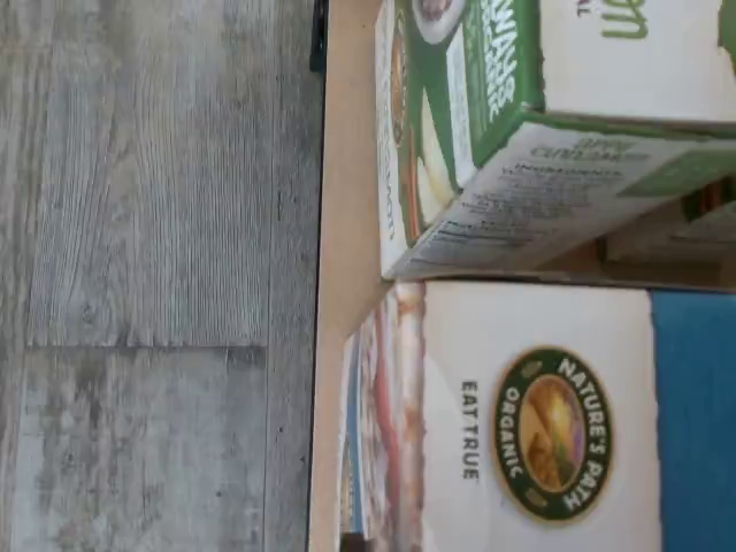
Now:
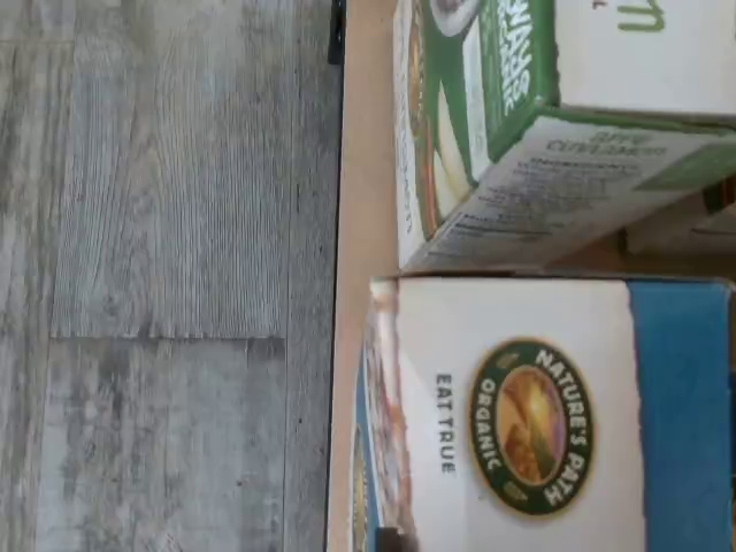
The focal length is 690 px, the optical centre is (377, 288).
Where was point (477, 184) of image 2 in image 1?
[462, 190]
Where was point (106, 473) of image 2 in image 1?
[83, 484]
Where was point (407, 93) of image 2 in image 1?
[390, 100]
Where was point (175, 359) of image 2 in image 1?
[153, 367]
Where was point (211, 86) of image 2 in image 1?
[191, 93]
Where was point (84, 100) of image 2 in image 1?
[62, 106]
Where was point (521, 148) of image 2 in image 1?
[506, 154]
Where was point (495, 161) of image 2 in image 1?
[479, 167]
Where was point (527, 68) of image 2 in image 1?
[512, 74]
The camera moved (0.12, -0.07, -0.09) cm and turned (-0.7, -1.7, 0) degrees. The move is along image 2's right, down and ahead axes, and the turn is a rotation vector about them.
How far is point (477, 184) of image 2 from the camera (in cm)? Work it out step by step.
Match in image 1: (462, 190)
Lens distortion: small
Without the rotation = (462, 190) rotated by (0.7, 1.7, 0) degrees = (483, 181)
Parallax in x = 483 − 477 = 6 px, too small to triangulate
Depth ≈ 18.2 cm
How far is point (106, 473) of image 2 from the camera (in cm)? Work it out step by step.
Match in image 1: (83, 484)
Lens distortion: small
Without the rotation = (83, 484) rotated by (0.7, 1.7, 0) degrees = (108, 473)
Parallax in x = 108 − 106 = 2 px, too small to triangulate
Depth ≈ 38.5 cm
